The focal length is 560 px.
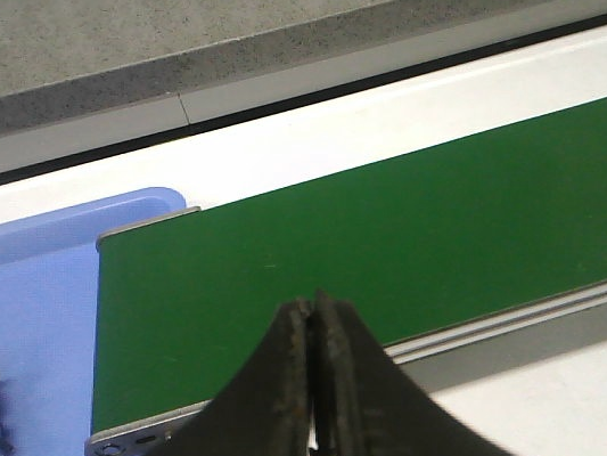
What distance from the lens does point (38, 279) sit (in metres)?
0.478

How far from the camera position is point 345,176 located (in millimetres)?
413

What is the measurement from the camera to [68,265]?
1.588ft

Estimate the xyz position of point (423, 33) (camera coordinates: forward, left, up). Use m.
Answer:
(0.563, -0.122, 0.198)

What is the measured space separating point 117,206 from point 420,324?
0.953 feet

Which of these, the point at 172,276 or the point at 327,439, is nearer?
the point at 327,439

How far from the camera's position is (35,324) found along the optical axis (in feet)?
1.473

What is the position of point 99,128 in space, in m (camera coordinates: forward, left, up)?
(0.565, 0.205, 0.100)

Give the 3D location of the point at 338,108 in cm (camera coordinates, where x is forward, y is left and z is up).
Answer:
(57.5, -3.7, 12.3)

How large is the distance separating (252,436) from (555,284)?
0.988 feet

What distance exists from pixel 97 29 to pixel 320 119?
0.246m

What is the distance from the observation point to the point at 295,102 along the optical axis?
1.950 feet

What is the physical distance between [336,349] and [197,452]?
3.3 centimetres

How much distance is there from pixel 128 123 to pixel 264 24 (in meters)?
0.170

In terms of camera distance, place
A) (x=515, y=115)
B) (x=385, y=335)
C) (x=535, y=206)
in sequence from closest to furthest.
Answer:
(x=385, y=335) < (x=535, y=206) < (x=515, y=115)

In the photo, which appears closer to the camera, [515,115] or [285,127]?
[515,115]

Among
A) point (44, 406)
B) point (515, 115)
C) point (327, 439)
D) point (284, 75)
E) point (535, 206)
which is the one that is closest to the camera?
point (327, 439)

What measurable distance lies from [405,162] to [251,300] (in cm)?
15.6

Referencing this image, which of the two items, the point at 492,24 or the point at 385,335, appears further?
the point at 492,24

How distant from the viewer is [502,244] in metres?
0.351

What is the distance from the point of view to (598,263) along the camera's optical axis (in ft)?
1.085

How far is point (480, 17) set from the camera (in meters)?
0.565

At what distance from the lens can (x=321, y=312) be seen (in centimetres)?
10.8
